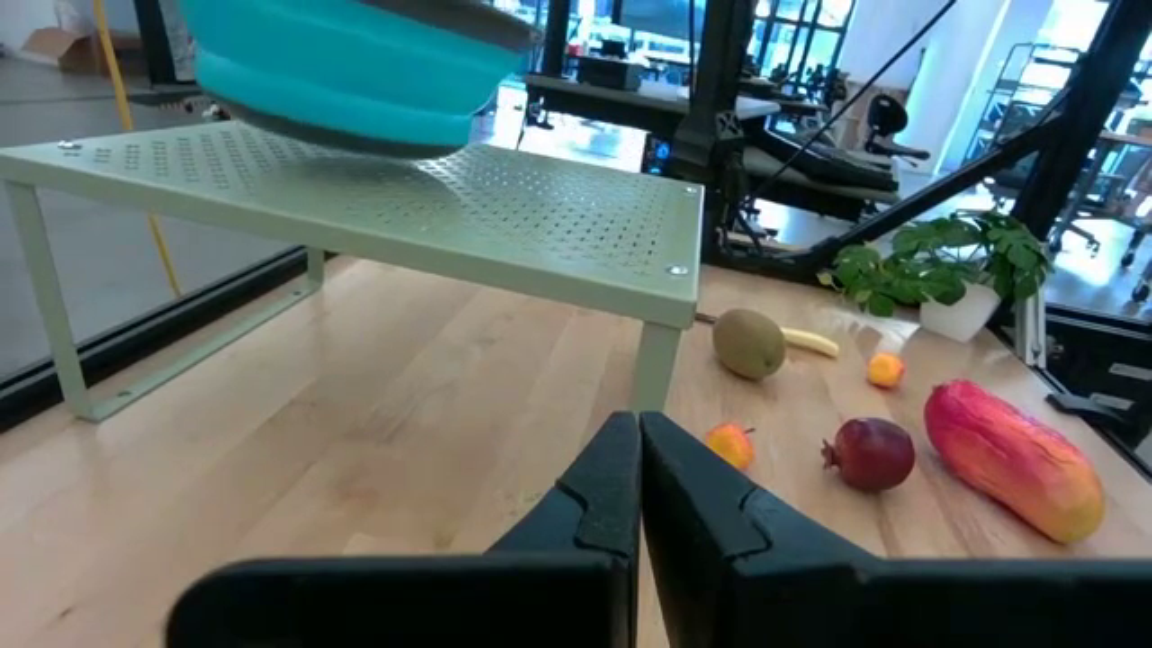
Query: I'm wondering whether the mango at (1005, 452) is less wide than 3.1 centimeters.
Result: No
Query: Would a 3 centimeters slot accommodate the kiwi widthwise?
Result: No
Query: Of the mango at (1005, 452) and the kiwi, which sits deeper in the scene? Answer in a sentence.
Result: The farther one is the kiwi.
